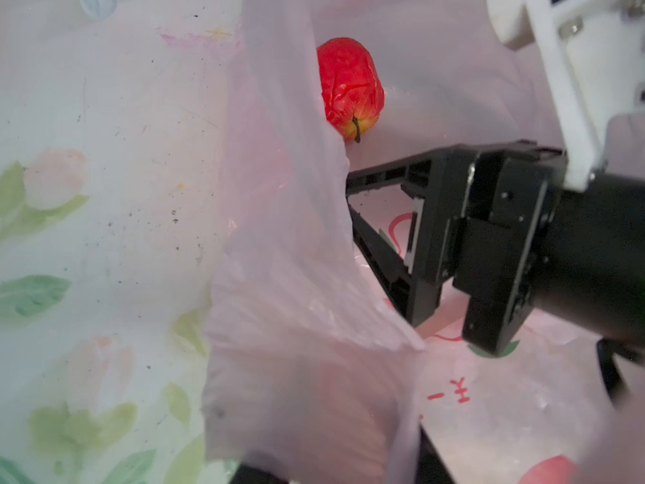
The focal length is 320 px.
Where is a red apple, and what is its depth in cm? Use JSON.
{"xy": [351, 87], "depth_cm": 22.3}
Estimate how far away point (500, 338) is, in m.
0.112
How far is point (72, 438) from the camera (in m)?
0.190
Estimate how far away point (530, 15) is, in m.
0.106
